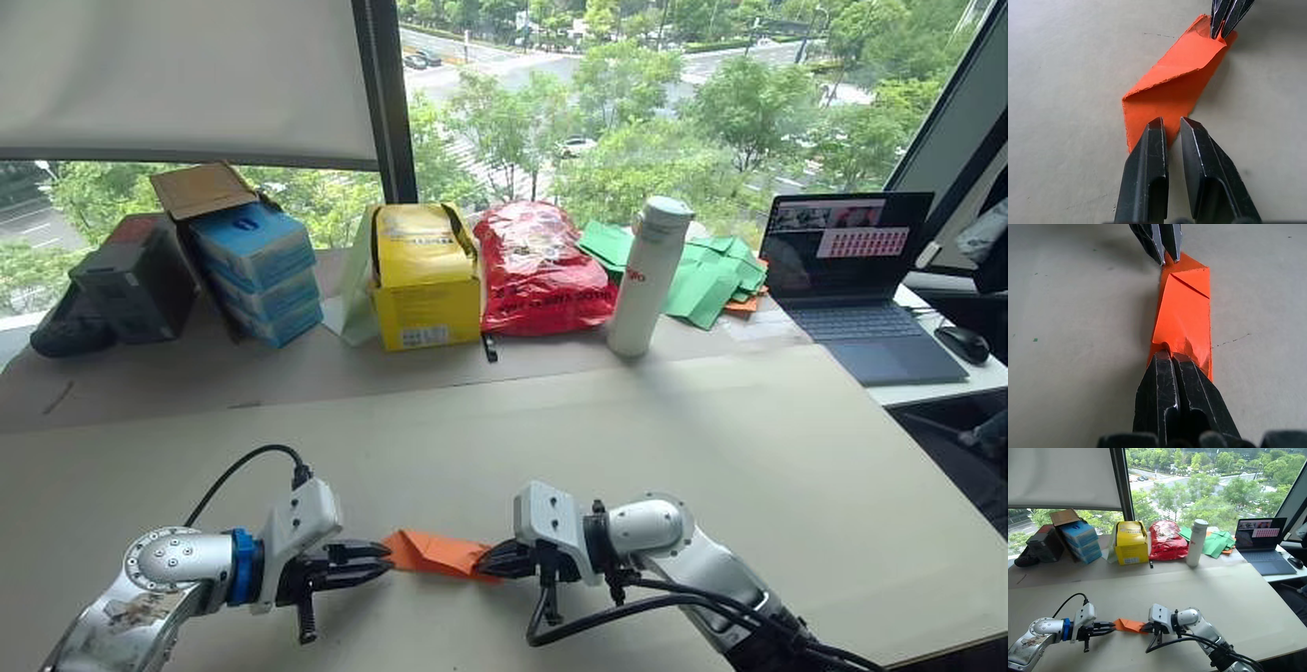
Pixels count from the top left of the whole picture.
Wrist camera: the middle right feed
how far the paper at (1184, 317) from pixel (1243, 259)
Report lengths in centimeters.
9.7 centimeters

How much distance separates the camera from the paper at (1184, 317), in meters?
0.121 meters

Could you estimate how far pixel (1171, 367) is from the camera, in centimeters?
7.7 centimeters

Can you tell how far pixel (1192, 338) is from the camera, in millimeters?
114 millimeters

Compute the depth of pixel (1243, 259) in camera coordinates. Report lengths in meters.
0.168 meters

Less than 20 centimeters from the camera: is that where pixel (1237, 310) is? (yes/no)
Yes

